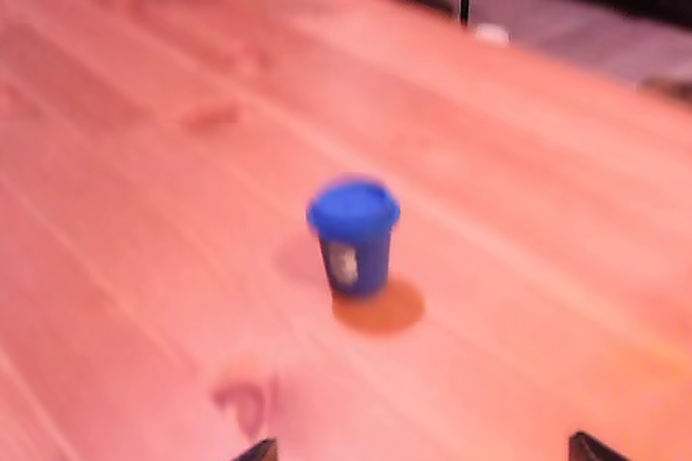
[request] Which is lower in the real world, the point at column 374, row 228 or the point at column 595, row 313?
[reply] point at column 595, row 313
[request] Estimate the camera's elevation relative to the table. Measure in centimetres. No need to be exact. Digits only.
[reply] 19
